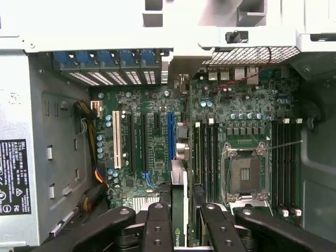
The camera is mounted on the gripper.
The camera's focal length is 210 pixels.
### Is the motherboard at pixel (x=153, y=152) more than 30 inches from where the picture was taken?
no

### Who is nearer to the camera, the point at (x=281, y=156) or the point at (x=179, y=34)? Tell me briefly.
Looks like the point at (x=179, y=34).

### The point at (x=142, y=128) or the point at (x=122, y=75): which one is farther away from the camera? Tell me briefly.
Looks like the point at (x=142, y=128).

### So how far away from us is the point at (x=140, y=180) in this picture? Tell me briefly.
Approximately 12.6 inches.

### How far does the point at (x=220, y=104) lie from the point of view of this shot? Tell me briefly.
About 12.6 inches.

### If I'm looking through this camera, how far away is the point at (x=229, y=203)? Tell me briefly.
Approximately 12.6 inches.

